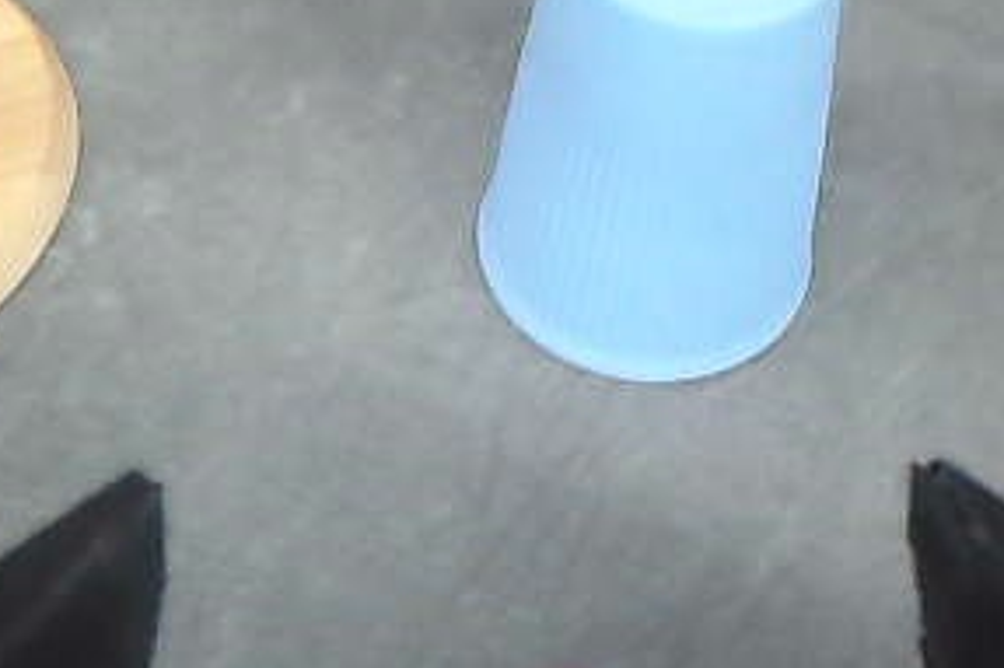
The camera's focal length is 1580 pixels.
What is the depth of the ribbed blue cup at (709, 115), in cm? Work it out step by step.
Physical size ≈ 6.9 cm
Edges: (518, 65), (822, 146)
Size in the image = √((822 − 518)² + (146 − 65)²) = 315 px
Distance from the camera = focal length × physical size ÷ size in the image = 1580 × 6.9 ÷ 315 = 34.6 cm
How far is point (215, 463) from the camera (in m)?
0.35
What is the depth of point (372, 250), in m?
0.39
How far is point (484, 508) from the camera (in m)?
0.35
